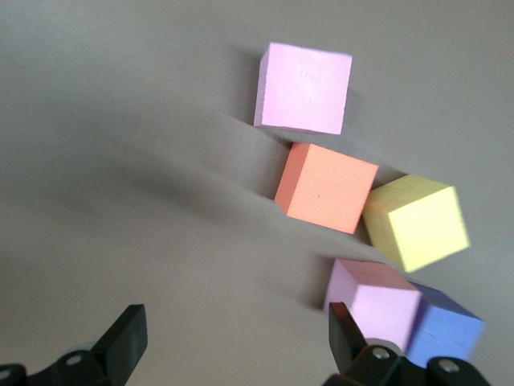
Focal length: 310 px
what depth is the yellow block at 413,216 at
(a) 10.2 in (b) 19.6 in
(a)
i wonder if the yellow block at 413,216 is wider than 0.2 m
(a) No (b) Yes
(a)
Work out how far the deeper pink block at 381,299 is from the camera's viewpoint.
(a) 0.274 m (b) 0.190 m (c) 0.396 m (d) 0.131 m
(a)
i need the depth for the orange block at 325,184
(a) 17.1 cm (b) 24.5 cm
(b)
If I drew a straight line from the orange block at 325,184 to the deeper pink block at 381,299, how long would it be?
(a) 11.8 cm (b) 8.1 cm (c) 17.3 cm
(a)
